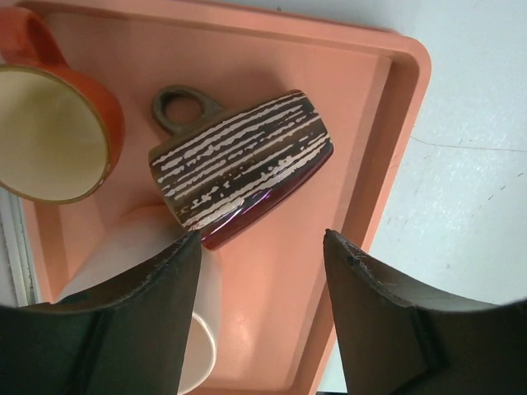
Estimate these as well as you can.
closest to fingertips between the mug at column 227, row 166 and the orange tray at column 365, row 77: mug
